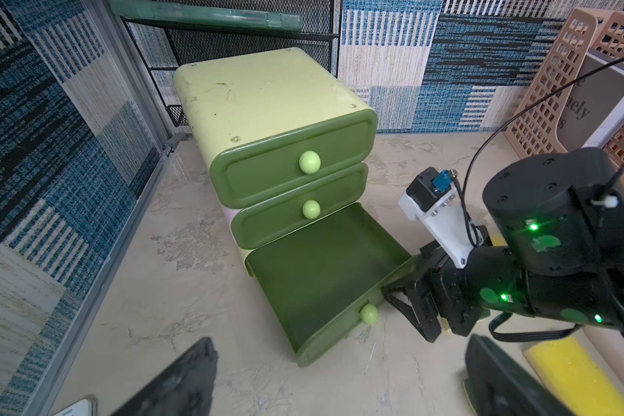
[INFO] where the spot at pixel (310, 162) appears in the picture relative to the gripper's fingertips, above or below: above
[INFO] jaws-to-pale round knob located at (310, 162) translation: left: 1.5 inches, up: 0.0 inches, forward: 8.1 inches
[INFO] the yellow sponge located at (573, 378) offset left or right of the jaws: right: 11.1 inches
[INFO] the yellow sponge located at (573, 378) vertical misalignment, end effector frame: down: 9.2 inches
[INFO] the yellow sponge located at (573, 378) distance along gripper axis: 5.1 inches
